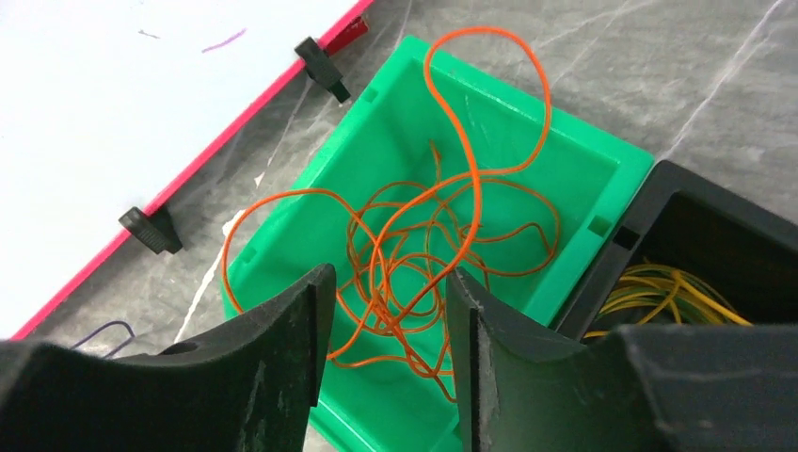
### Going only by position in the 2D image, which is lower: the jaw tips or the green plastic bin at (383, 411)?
the green plastic bin at (383, 411)

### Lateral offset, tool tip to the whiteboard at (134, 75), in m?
left by 0.16 m

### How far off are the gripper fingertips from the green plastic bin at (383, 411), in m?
roughly 0.10 m

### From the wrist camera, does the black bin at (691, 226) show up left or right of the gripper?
right

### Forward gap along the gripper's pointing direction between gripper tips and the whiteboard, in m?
roughly 0.14 m

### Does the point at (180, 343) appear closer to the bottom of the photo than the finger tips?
yes

